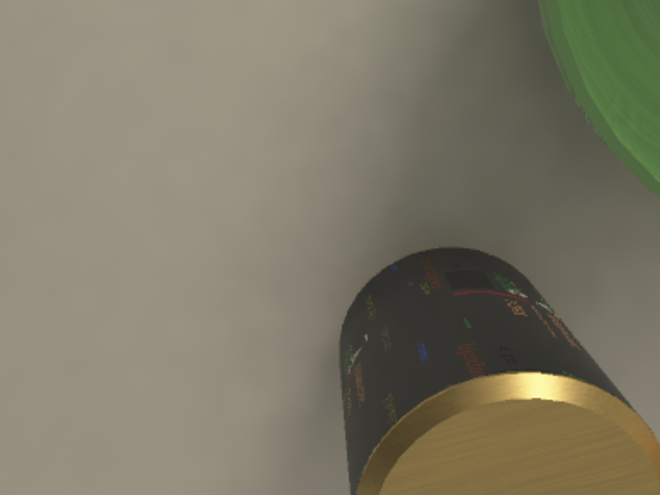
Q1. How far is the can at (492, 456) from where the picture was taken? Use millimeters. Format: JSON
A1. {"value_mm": 179}

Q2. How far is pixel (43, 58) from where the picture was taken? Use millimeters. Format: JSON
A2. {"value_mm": 261}

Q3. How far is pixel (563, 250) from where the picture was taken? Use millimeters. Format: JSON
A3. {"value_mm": 282}

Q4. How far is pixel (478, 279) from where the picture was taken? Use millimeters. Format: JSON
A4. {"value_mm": 242}

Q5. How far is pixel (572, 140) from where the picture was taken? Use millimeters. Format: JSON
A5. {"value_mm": 272}

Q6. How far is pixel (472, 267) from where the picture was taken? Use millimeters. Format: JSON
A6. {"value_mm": 253}

